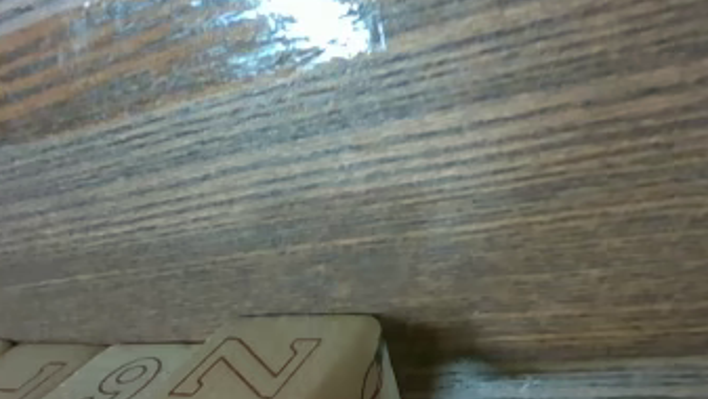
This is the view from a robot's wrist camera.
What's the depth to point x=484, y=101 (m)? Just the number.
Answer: 0.087
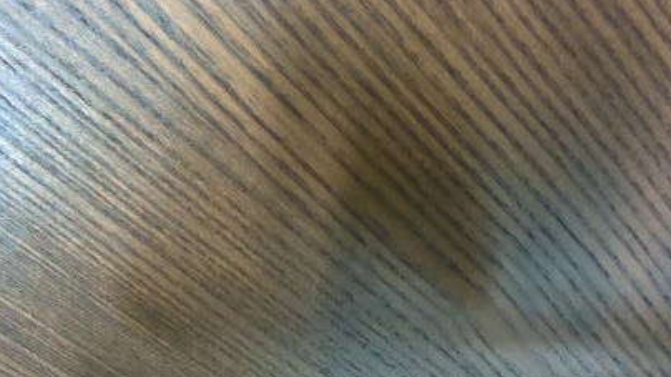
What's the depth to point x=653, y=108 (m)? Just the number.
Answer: 0.101
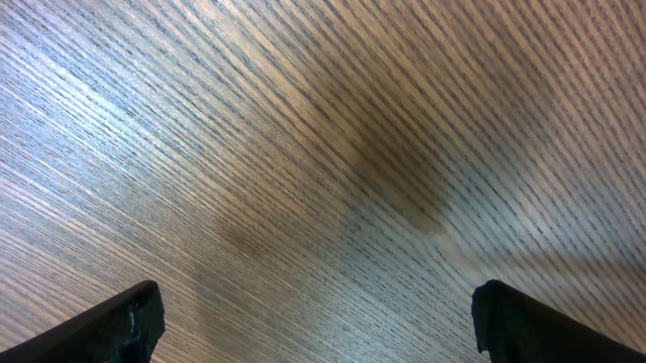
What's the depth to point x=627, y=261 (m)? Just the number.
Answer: 0.114
